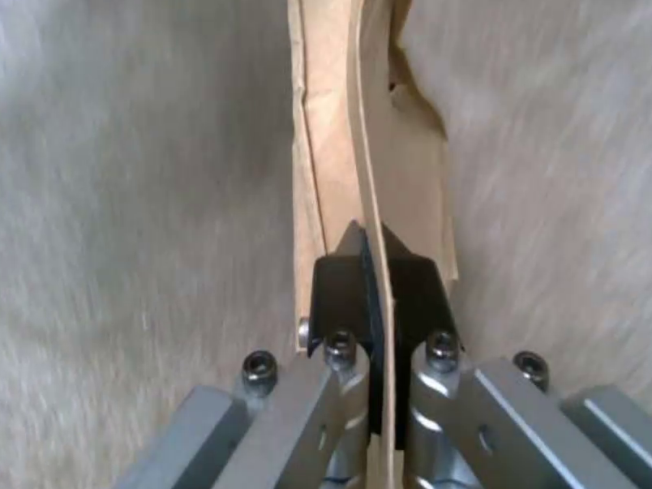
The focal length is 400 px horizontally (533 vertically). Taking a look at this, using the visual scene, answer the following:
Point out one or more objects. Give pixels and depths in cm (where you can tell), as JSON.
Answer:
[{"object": "floor", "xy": [105, 200], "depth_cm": 27.5}, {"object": "paper", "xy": [364, 118]}]

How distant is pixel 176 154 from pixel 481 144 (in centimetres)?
21.8

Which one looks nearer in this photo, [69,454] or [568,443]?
[568,443]

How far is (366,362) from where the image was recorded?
9.2 cm

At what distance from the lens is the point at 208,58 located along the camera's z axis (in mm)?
319

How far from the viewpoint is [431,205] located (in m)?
0.195

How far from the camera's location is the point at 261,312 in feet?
0.783

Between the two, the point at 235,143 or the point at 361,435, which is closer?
the point at 361,435

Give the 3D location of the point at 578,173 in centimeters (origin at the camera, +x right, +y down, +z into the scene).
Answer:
(17.3, -3.7, 26.6)

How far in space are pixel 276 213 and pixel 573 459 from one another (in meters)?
0.219

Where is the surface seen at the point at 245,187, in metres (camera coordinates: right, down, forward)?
(-0.056, -0.029, 0.273)

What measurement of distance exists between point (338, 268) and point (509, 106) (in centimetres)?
22.9

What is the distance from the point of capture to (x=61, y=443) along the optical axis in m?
0.219

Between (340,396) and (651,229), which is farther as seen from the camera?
(651,229)

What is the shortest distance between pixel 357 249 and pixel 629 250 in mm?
218

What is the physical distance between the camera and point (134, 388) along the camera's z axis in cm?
22.6

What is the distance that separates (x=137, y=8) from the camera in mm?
344

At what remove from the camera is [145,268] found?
0.254 meters
